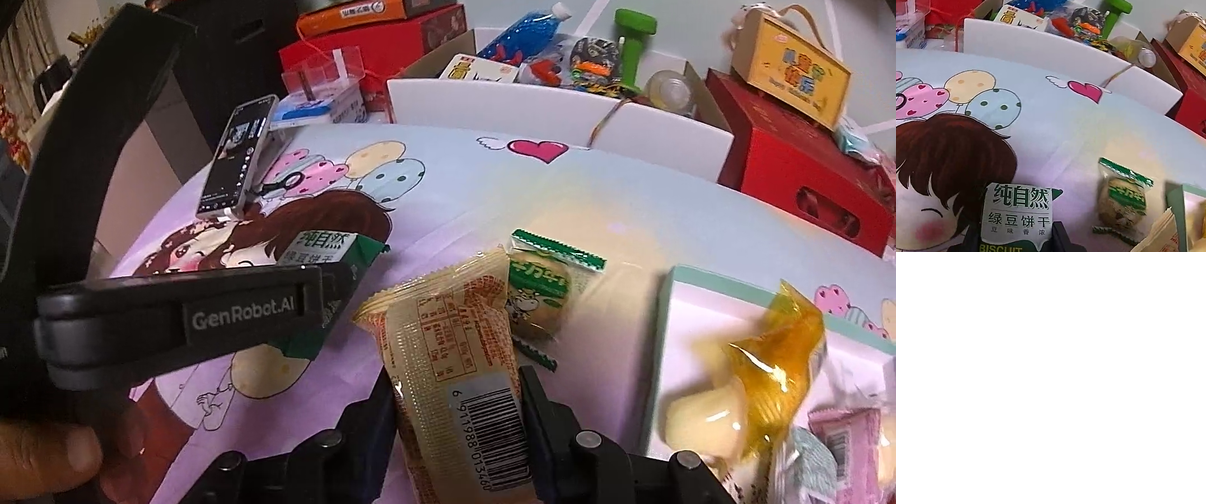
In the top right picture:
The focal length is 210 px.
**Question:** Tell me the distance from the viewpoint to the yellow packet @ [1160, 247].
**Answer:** roughly 9.9 cm

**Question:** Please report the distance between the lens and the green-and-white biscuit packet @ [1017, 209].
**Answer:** roughly 10.8 cm

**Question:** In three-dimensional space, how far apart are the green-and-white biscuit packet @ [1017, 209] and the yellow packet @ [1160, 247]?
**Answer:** roughly 9.0 cm

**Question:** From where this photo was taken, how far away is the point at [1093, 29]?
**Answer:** roughly 48.1 cm

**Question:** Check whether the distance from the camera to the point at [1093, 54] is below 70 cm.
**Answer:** yes

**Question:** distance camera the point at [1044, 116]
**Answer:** roughly 23.9 cm

